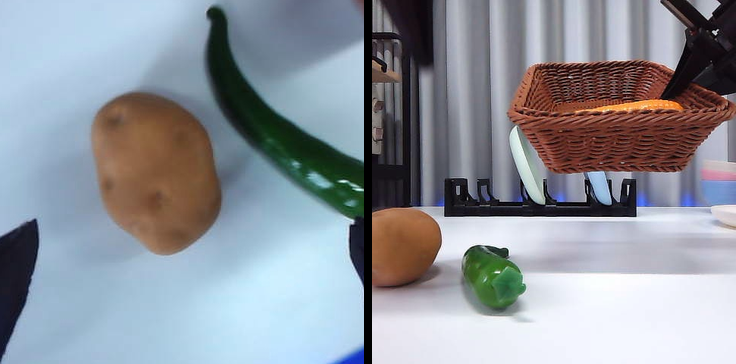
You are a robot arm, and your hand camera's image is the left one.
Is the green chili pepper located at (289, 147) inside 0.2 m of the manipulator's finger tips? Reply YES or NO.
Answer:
YES.
